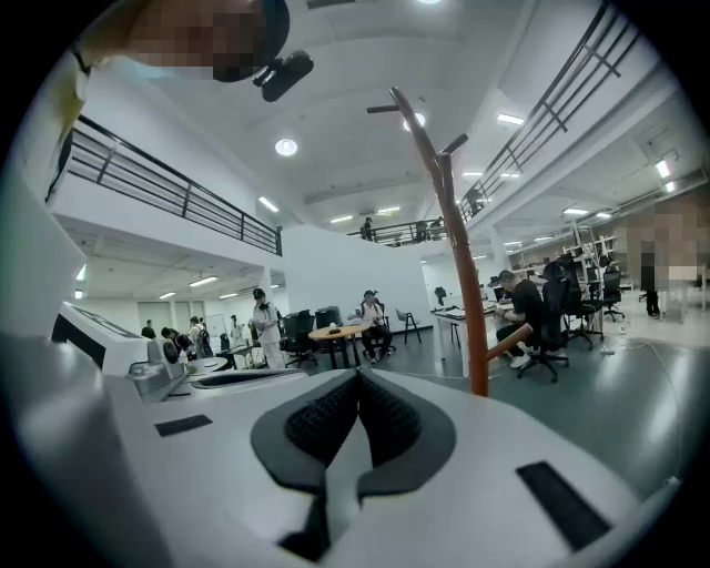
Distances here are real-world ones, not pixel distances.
What distance is there between the spot at <234, 179> and the spot at <227, 224>?
5.0 ft

How far is the spot at <265, 178> from me, looking through this camera?
15.5 ft

For the spot at <227, 224> and the spot at <403, 170>, whose distance to the camera is larger?
The spot at <403, 170>

Please verify whether the lens is less than 20 ft from the spot at <227, 234>. True or false?
True

